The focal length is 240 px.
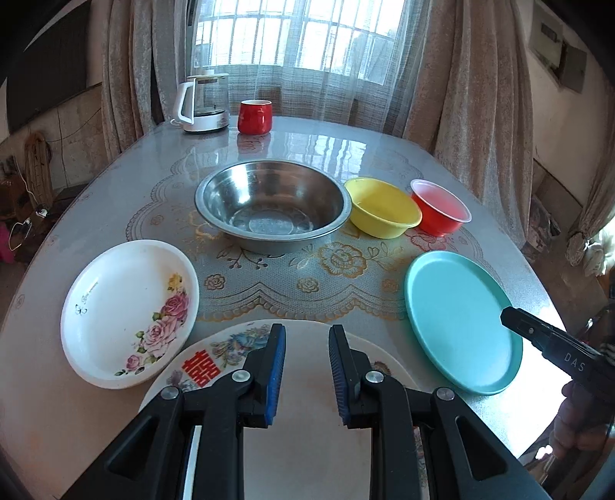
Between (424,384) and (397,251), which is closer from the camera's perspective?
(424,384)

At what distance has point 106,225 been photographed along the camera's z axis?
0.821 feet

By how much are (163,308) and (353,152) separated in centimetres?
54.5

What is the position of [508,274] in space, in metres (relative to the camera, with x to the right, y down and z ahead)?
(0.381, 0.011, 0.322)

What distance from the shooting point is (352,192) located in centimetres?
32.3

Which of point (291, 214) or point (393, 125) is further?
point (393, 125)

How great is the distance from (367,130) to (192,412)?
93.5 cm

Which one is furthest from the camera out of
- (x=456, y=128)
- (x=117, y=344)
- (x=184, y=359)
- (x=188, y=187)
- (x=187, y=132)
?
(x=456, y=128)

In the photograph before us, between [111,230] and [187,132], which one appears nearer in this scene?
[111,230]

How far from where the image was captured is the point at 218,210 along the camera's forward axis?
0.258 metres

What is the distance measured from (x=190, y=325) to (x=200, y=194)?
0.143 m

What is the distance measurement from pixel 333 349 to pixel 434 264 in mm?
249

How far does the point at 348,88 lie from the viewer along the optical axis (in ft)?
2.780

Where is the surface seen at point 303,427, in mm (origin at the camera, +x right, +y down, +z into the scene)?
(-2, 115, 142)

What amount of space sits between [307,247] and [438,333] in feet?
0.586

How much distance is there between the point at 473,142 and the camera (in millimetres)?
728

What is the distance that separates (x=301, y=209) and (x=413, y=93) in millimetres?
957

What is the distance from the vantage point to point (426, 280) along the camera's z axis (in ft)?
0.870

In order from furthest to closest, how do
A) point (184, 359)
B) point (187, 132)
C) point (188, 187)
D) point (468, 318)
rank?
point (187, 132) → point (188, 187) → point (468, 318) → point (184, 359)

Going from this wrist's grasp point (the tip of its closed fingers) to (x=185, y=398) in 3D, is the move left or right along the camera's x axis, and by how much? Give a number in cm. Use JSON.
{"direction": "left", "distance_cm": 4.3}

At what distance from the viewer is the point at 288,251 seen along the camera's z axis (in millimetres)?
254

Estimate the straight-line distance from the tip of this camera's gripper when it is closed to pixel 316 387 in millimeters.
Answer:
61

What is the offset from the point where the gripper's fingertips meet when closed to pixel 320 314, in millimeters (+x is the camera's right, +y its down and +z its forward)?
(14, 9, 87)

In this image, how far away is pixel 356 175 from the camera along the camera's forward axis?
0.440 meters

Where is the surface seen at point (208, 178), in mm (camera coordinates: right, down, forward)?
(-118, -109, 254)

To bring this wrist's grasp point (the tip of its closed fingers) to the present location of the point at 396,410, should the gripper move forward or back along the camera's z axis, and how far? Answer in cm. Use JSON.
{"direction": "back", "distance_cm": 6.9}

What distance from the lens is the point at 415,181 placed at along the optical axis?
0.348 metres
